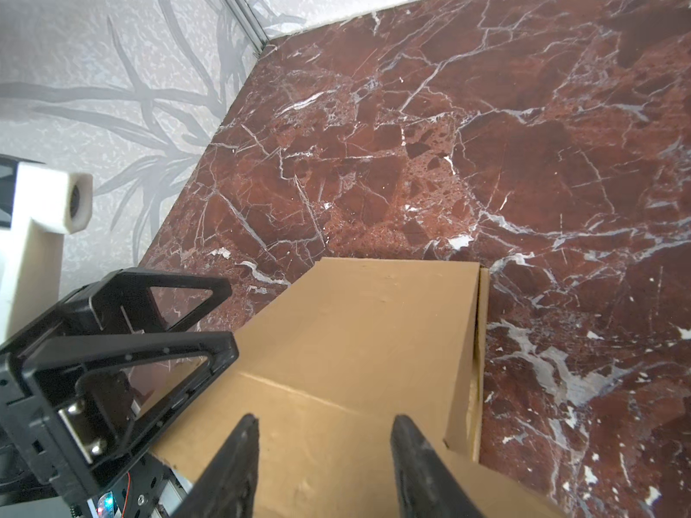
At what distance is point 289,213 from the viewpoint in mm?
417

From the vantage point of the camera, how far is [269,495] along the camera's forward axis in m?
0.113

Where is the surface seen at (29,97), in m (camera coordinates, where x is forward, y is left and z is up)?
(0.430, 0.512, 0.245)

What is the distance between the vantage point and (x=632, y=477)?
0.197 meters

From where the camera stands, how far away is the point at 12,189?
0.123m

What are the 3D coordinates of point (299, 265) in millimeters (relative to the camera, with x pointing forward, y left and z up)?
(372, 60, -9)

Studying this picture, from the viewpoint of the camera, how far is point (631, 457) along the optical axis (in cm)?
20.1

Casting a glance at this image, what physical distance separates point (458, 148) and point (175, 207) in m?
0.522

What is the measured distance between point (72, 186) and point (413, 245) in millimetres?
278

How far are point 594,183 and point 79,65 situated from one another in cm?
74.7

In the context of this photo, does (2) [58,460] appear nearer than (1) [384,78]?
Yes

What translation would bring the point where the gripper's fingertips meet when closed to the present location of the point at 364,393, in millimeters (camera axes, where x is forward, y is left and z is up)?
(54, -18, -12)

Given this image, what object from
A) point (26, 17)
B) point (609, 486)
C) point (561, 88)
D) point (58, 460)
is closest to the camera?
point (58, 460)

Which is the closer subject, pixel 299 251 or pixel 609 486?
pixel 609 486

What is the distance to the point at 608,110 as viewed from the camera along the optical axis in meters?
0.291

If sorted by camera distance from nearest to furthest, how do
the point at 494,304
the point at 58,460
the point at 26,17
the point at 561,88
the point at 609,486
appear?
the point at 58,460 → the point at 609,486 → the point at 494,304 → the point at 561,88 → the point at 26,17

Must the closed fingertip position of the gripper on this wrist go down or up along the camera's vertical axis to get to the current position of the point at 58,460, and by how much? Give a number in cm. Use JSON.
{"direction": "down", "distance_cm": 2.8}

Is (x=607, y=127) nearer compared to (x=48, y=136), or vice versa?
(x=607, y=127)

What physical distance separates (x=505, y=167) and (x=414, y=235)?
0.355 ft

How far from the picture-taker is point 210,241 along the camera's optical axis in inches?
18.56

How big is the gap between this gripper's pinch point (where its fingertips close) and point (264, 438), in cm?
5.6

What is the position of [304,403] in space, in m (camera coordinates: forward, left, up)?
(0.146, 0.022, -0.069)

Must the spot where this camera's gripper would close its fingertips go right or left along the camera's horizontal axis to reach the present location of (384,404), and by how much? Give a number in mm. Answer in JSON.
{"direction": "right", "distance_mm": 27}

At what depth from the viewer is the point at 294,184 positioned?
0.437 meters

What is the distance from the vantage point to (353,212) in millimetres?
370

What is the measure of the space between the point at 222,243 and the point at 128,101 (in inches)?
14.06

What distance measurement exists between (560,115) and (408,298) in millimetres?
248
